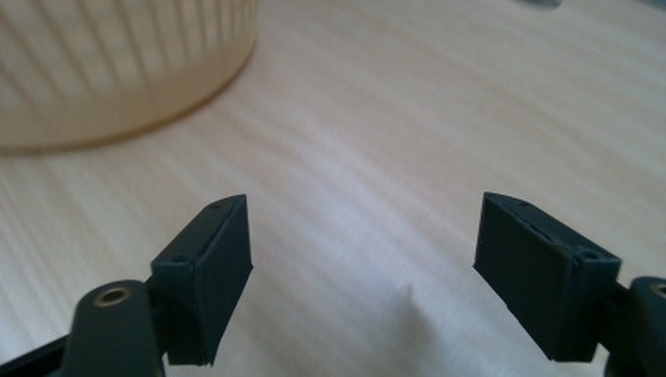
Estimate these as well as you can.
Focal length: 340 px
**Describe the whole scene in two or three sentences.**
Two black gripper fingers reach in from the lower left and lower right, with nothing held between them. Below them is a pale surface with a wood-grain pattern. Part of a cream-coloured basket with slatted sides is at the upper left, and a small dark item is cut off at the top edge.

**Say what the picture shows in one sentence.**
A robot gripper's two black fingers are held apart over a light wood-grain surface, with part of a cream slatted basket at the upper left.

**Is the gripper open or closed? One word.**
Open

**Which is closer to where the photo was taken from, the surface at [489, 208] or the surface at [27, 255]?**
surface at [489, 208]

**Range to the surface at [591, 204]? Give it in inches. Number only.**
6.2

**Checking: how far is the basket at [110, 71] from my camera right now? Give it in inches. Number only.**
5.1

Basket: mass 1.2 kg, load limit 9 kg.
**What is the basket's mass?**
1.2 kg

**Which is farther out, the surface at [417, 35] or the surface at [132, 55]?**
surface at [417, 35]

